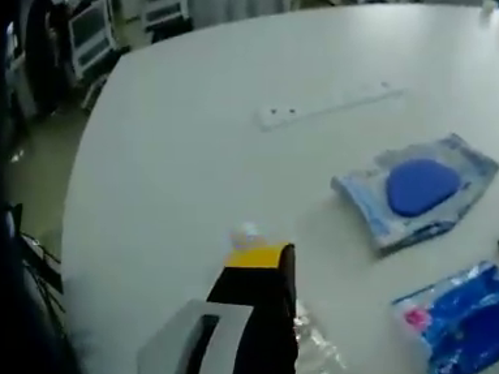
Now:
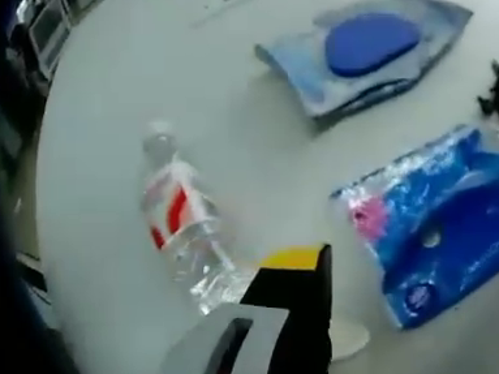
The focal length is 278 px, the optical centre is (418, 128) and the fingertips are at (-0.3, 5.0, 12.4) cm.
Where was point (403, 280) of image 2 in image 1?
[437, 359]
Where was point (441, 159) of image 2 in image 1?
[470, 282]
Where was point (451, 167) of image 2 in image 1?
[476, 288]
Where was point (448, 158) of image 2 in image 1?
[475, 281]
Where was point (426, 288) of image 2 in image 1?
[452, 365]
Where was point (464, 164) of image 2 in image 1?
[485, 288]
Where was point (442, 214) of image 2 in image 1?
[467, 321]
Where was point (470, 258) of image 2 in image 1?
[482, 349]
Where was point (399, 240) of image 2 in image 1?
[442, 335]
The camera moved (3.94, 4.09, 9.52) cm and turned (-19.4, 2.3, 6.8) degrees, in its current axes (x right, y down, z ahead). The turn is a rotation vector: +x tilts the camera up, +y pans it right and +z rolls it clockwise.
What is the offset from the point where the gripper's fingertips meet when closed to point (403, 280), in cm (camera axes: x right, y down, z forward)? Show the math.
Match in image 1: (437, 359)
Lens distortion: too large to triangulate
Estimated depth ≈ 15.1 cm
Right of the camera ≈ -0.9 cm
Down from the camera ≈ 9.3 cm
From the fingertips = (right, down, depth) − fingertips = (-0.9, 9.3, 15.1) − (-0.3, 5.0, 12.4) = (-0.6, 4.3, 2.7) cm
If I closed now, would that point be between the fingertips? no
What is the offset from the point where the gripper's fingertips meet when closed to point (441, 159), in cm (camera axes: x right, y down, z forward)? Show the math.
Match in image 1: (470, 282)
Lens distortion: too large to triangulate
Estimated depth ≈ 21.0 cm
Right of the camera = (x − centre x) × depth ÷ focal length = (441 − 418) × 21.0 ÷ 278 = 1.7 cm
Down from the camera = (y − centre y) × depth ÷ focal length = (159 − 128) × 21.0 ÷ 278 = 2.3 cm
From the fingertips = (right, down, depth) − fingertips = (1.7, 2.3, 21.0) − (-0.3, 5.0, 12.4) = (2.0, -2.7, 8.6) cm
If I closed now, would that point be between the fingertips? no
